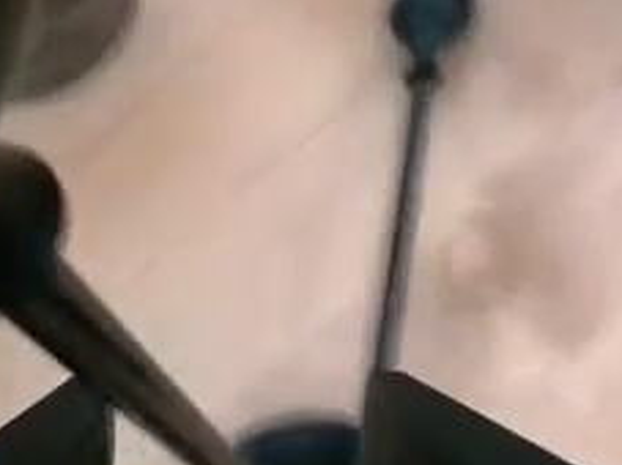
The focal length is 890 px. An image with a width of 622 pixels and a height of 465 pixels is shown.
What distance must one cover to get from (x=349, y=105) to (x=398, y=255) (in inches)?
2.03

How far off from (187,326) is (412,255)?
6.5cm

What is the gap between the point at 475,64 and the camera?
0.276 meters

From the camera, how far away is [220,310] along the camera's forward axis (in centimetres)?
24.9

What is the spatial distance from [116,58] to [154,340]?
9.6 cm

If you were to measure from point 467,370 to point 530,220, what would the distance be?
4.6cm

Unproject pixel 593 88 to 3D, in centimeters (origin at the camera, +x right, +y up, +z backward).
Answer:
(7.8, 4.1, -27.1)

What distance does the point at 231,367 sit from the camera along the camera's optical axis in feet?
0.795

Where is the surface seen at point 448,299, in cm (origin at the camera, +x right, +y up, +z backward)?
(3.5, -1.8, -24.8)

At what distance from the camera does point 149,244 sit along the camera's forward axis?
25.8 centimetres

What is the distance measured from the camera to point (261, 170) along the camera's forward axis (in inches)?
10.44

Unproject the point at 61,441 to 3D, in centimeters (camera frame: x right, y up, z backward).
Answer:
(-2.3, -1.9, -7.9)

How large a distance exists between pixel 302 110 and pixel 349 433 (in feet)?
0.325

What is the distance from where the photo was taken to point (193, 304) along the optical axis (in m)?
0.250

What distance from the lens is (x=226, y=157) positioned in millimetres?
267

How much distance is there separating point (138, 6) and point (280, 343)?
0.124m

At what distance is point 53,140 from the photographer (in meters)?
0.272

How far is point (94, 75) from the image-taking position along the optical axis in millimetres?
281
